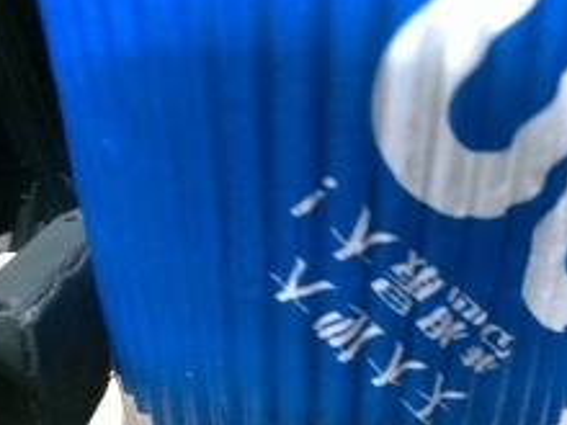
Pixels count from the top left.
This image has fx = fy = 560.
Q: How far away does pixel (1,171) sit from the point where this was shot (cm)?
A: 134.9
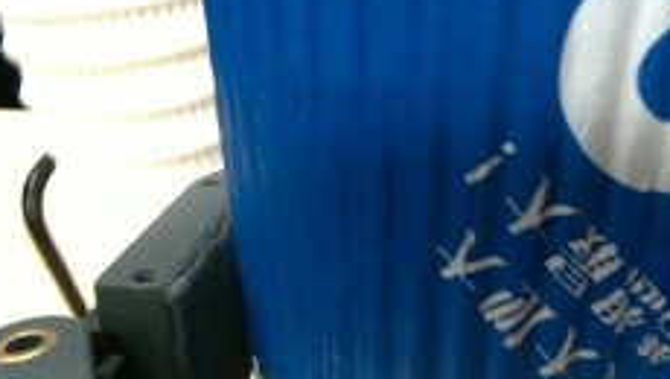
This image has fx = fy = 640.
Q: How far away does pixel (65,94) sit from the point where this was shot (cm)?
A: 19.6
